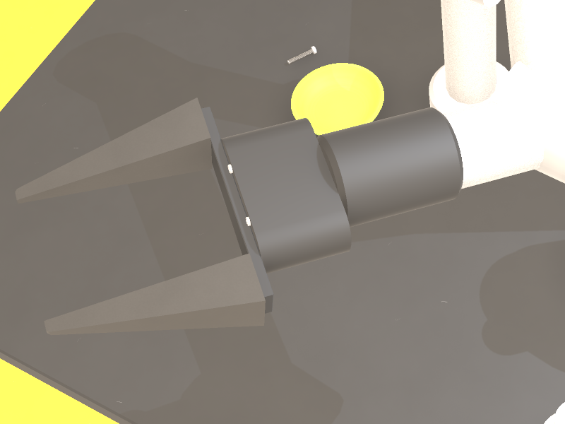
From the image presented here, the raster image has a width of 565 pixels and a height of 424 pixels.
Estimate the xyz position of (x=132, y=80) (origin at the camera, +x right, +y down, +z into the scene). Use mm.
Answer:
(-155, -135, 1063)

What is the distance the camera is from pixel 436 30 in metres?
1.031

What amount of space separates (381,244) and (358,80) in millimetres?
182

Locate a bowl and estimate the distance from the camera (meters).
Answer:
(337, 97), 0.998 meters

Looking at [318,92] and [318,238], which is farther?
[318,92]

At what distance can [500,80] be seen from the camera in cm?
93.7

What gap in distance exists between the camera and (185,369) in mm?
868

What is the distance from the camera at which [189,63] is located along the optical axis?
1063 millimetres

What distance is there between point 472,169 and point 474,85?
13.76 inches

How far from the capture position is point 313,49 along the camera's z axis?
1035 millimetres

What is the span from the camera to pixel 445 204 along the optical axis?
91.5 centimetres

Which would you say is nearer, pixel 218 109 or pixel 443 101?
pixel 443 101

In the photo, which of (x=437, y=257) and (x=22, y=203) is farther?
(x=22, y=203)

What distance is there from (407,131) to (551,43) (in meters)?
0.103

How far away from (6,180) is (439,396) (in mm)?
479

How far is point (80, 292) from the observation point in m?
0.929

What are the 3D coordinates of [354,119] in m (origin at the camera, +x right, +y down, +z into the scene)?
(0.068, -0.088, 0.980)

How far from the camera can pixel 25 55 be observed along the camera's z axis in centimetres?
221.4
